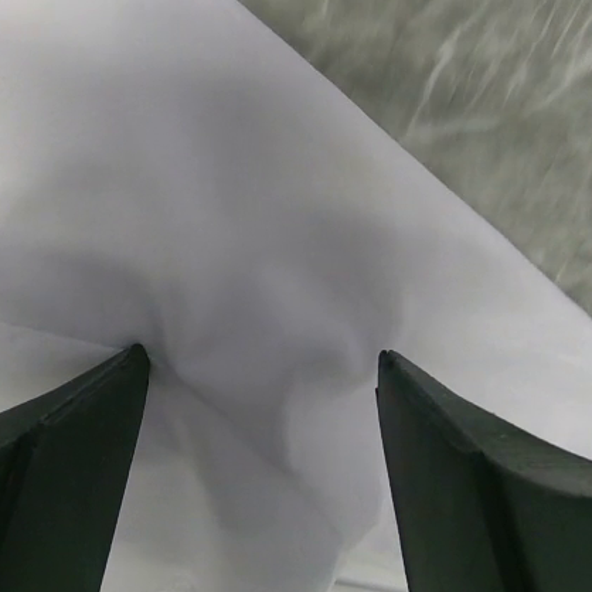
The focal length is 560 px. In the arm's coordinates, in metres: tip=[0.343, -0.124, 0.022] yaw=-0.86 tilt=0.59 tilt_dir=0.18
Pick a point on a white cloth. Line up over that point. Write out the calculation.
White cloth: at (88, 163)
Spot straight below the gripper: (247, 343)
Error right in the image ≈ -0.037 m
Error up in the image ≈ 0.052 m
Image right, in the arm's axes = (cos(yaw), sin(yaw)) = (cos(-0.86), sin(-0.86)) = (0.652, -0.758)
Image up, in the arm's axes = (-sin(yaw), cos(yaw)) = (0.758, 0.652)
Move = error right * image right + error up * image up = -0.037 * (0.652, -0.758) + 0.052 * (0.758, 0.652) = (0.015, 0.062) m
Goal = tip + move = (0.343, -0.124) + (0.015, 0.062) = (0.358, -0.062) m
Length of the move = sqrt(0.015^2 + 0.062^2) = 0.064 m
Lined up already (within 0.02 m)? 0.064 >= 0.02, so no
